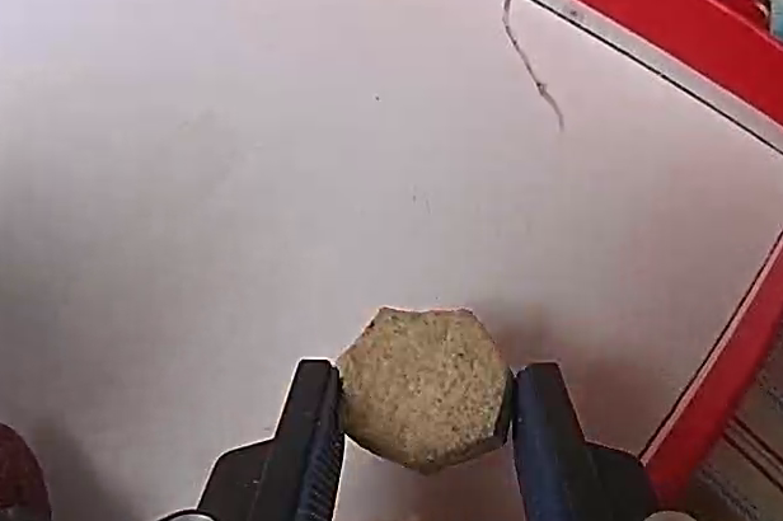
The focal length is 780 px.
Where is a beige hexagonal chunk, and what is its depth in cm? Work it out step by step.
Location: (426, 378)
Edges: (344, 387), (508, 393)
Apparent span = √((508 - 344)² + (393 - 387)²) = 164 px
Real span ≈ 2.4 cm
Depth = focal length · real span / apparent span = 780 · 2.4 / 164 = 11.4 cm
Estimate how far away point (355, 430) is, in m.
0.112
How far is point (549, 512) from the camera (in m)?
0.087
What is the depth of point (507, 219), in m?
0.153
